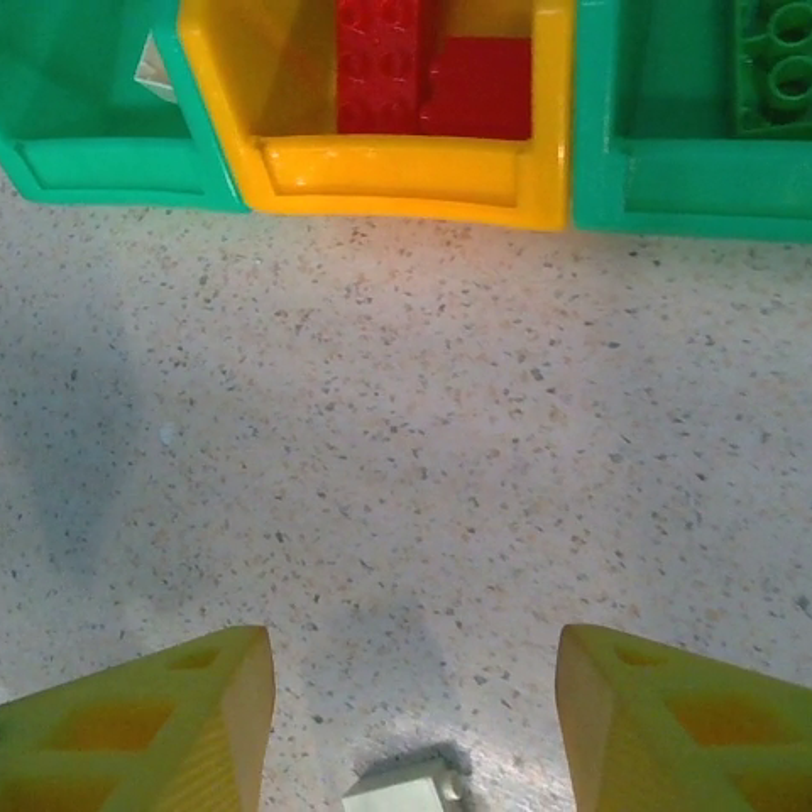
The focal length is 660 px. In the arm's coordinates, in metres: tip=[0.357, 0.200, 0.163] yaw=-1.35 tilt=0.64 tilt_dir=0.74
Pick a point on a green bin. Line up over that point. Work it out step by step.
Green bin: at (740, 178)
Going straight down, the gripper lands at: (559, 544)
Offset right in the image ≈ 0.057 m
Offset up in the image ≈ 0.105 m
Image right, in the arm's axes = (cos(yaw), sin(yaw)) = (cos(-1.35), sin(-1.35)) = (0.219, -0.976)
Image up, in the arm's axes = (-sin(yaw), cos(yaw)) = (0.976, 0.219)
Move = offset right * image right + offset up * image up = 0.057 * (0.219, -0.976) + 0.105 * (0.976, 0.219) = (0.115, -0.033) m
Goal = tip + move = (0.357, 0.200) + (0.115, -0.033) = (0.472, 0.167) m
Distance to move = sqrt(0.115^2 + (-0.033)^2) = 0.120 m
Already lined up (within 0.02 m)? 0.120 >= 0.02, so no
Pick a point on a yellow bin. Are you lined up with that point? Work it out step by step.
Yellow bin: at (376, 170)
Going straight down, the gripper lands at: (559, 544)
Offset right in the image ≈ -0.050 m
Offset up in the image ≈ 0.125 m
Image right, in the arm's axes = (cos(yaw), sin(yaw)) = (cos(-1.35), sin(-1.35)) = (0.219, -0.976)
Image up, in the arm's axes = (-sin(yaw), cos(yaw)) = (0.976, 0.219)
Move = offset right * image right + offset up * image up = -0.050 * (0.219, -0.976) + 0.125 * (0.976, 0.219) = (0.111, 0.076) m
Goal = tip + move = (0.357, 0.200) + (0.111, 0.076) = (0.468, 0.276) m
Distance to move = sqrt(0.111^2 + 0.076^2) = 0.135 m
Lined up (within 0.02 m)? 0.135 >= 0.02, so no
